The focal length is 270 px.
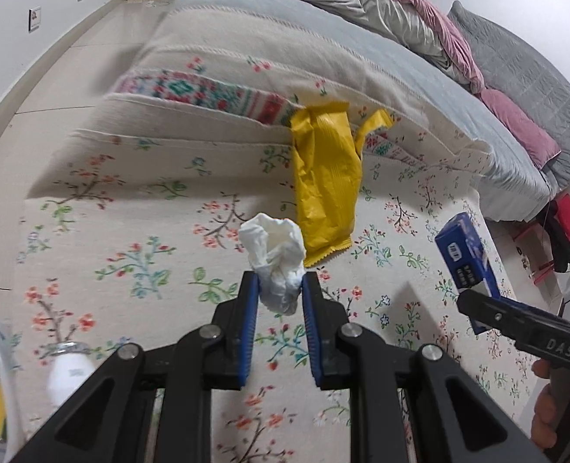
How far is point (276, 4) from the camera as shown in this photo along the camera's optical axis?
21.5cm

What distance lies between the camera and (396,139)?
0.861 feet

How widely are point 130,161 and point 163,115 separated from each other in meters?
0.041

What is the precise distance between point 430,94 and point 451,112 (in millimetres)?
53

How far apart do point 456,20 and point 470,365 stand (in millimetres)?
2584

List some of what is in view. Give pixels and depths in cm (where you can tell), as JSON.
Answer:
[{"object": "crumpled white tissue", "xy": [275, 253], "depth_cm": 11.7}, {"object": "floral rug", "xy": [151, 210], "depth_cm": 18.0}, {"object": "small white bottle", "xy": [69, 375]}, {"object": "yellow snack wrapper", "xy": [325, 184], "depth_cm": 20.1}, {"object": "bed", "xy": [334, 44], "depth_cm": 19.1}]

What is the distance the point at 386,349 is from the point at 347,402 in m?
0.125

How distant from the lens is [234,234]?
0.199 m

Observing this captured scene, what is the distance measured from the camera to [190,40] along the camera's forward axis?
5.66 inches

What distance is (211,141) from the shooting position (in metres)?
0.174

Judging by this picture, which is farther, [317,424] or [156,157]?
[156,157]

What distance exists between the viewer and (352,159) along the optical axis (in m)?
0.197

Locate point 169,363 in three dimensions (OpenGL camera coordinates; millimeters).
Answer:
(-33, -39, -66)

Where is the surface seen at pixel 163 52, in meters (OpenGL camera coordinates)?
(-0.083, 0.122, -0.140)

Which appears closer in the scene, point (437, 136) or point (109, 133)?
point (109, 133)

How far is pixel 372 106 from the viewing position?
21.6cm

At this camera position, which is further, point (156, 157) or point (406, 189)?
point (406, 189)

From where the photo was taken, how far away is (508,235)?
3.756 ft
